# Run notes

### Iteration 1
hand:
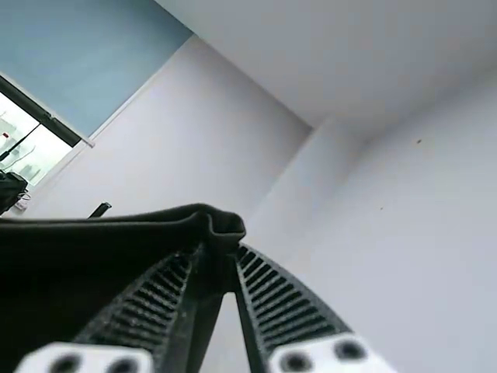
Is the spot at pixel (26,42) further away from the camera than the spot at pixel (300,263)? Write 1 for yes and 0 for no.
1

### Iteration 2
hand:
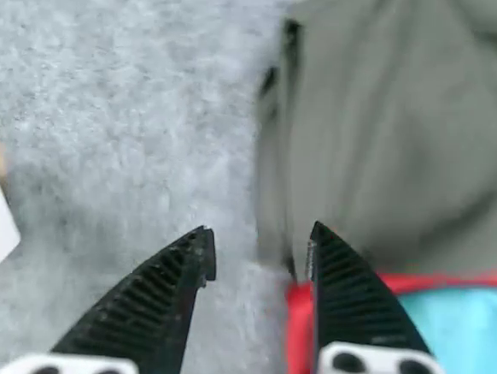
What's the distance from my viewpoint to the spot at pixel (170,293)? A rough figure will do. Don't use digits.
ten centimetres
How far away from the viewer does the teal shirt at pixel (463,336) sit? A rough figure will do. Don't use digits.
seventeen centimetres
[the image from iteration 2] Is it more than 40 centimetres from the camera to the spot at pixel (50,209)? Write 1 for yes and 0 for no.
0

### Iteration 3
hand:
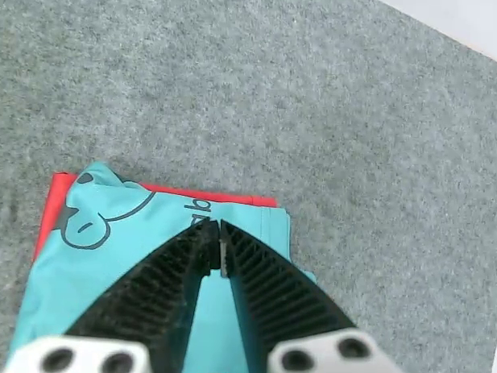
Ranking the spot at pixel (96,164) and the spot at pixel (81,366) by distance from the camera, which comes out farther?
the spot at pixel (96,164)
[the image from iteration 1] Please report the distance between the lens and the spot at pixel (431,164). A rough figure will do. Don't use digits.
one hundred twenty centimetres
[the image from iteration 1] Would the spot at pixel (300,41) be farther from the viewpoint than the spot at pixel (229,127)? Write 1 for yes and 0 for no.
0

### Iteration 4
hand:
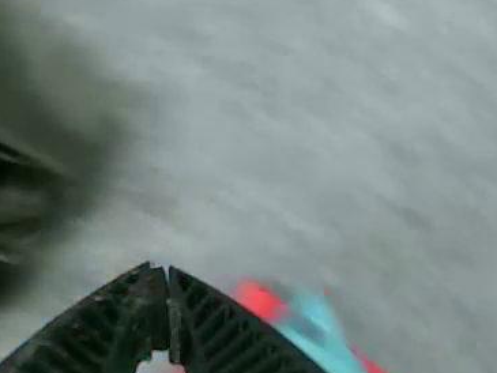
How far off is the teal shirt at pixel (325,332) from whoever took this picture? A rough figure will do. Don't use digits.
twenty-five centimetres
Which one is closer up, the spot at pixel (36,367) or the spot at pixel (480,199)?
the spot at pixel (36,367)
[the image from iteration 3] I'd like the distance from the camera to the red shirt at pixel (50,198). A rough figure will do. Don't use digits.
twenty-four centimetres

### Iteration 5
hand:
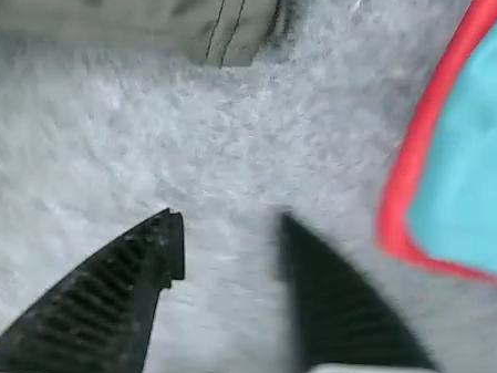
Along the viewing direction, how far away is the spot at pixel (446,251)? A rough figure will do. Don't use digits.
nineteen centimetres
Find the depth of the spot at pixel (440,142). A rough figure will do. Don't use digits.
eighteen centimetres
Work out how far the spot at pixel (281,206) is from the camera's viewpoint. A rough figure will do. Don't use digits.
twenty-two centimetres
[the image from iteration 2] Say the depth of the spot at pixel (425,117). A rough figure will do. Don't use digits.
sixteen centimetres
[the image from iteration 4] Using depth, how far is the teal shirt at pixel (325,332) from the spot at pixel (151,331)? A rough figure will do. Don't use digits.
fourteen centimetres
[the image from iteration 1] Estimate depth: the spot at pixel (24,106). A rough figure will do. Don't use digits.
one hundred ninety-one centimetres
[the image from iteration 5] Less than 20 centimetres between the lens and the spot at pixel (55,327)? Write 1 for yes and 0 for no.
1
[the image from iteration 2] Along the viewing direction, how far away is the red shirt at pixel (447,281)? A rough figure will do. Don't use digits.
eighteen centimetres
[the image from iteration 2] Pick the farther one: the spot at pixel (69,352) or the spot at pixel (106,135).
the spot at pixel (106,135)
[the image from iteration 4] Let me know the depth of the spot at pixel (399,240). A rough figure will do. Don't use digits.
twenty-nine centimetres
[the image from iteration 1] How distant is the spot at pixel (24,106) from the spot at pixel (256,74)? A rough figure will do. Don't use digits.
one hundred twenty-six centimetres
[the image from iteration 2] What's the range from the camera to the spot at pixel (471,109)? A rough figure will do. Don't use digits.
sixteen centimetres
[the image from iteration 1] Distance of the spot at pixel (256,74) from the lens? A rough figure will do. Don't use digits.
one hundred ninety-two centimetres
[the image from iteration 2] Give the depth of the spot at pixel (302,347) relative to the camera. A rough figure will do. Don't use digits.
seventeen centimetres
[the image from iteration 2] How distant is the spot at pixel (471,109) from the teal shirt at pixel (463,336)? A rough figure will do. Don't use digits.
ten centimetres
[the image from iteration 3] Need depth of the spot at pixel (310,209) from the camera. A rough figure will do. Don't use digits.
thirty-two centimetres
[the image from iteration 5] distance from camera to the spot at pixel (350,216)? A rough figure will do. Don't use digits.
twenty-two centimetres
